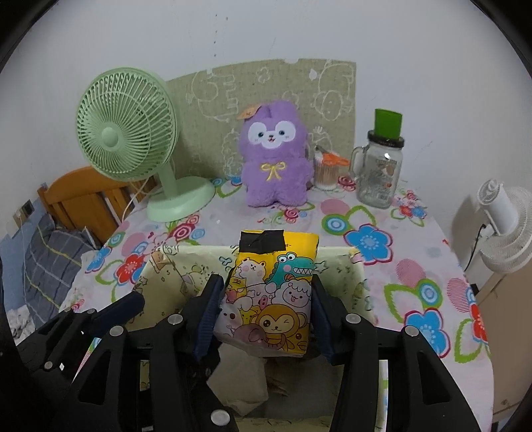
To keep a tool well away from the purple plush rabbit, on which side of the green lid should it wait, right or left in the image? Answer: right
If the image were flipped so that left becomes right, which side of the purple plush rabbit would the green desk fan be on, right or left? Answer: right
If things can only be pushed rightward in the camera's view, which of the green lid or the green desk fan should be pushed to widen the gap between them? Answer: the green lid
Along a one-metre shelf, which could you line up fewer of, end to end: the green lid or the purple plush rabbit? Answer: the purple plush rabbit
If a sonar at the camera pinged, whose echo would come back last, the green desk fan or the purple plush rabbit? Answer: the purple plush rabbit
